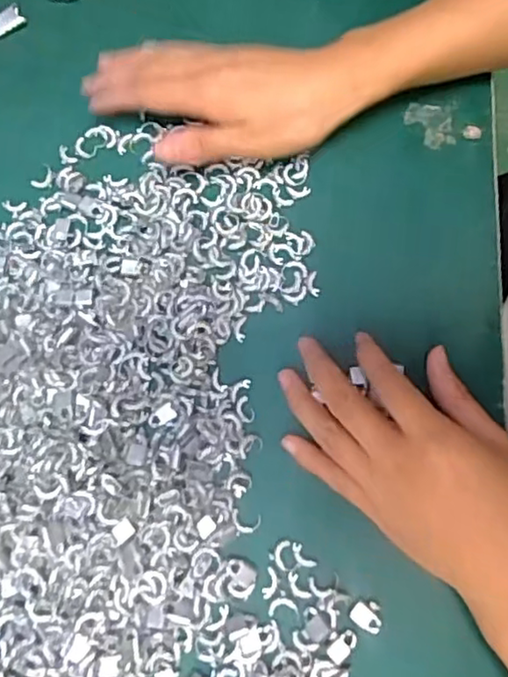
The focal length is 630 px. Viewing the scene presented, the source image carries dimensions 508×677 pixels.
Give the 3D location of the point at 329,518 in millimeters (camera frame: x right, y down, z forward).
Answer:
(39, 88, 332)

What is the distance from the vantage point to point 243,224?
35.4 cm

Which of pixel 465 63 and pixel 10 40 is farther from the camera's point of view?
pixel 10 40

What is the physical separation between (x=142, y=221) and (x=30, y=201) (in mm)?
69

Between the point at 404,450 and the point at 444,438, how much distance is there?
0.064ft

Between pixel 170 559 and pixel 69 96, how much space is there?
27.0cm

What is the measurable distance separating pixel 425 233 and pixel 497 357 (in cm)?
7.8

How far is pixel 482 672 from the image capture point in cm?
31.7

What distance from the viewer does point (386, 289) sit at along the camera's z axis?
34.8 cm

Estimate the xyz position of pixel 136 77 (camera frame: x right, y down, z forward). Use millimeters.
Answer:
(-67, -150, 346)

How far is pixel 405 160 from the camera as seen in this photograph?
1.171ft

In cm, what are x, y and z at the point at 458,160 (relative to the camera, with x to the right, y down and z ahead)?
(12.1, -10.7, 35.5)

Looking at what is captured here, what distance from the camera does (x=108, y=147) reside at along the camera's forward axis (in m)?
0.369

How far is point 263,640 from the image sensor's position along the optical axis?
32.4 centimetres

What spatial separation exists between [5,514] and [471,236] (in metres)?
0.286

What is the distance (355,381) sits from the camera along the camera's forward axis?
33.8 centimetres

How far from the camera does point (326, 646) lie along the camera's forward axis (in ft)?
1.054

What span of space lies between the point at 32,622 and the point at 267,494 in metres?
0.125

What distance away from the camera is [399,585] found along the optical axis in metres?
0.324

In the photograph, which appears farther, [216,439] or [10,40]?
[10,40]
